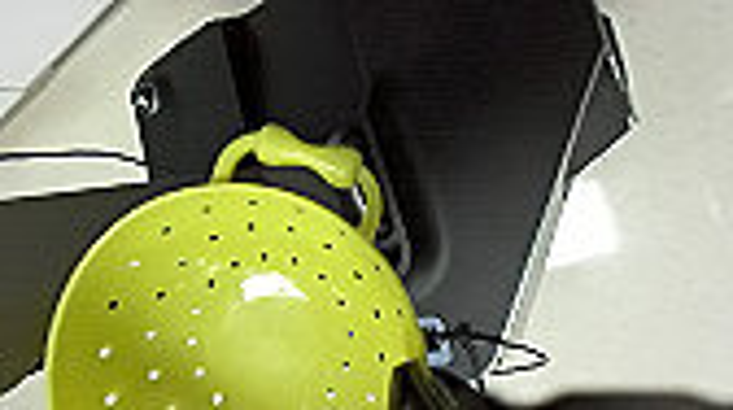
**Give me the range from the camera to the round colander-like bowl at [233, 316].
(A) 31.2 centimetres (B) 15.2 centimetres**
(B)

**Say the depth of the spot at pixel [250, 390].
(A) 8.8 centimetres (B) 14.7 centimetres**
(B)

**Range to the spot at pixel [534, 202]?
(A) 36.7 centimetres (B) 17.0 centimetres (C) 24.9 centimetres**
(A)

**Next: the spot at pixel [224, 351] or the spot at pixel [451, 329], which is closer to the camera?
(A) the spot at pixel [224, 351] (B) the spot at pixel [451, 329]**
(A)

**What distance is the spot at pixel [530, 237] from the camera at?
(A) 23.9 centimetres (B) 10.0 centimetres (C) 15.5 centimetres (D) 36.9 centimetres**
(D)

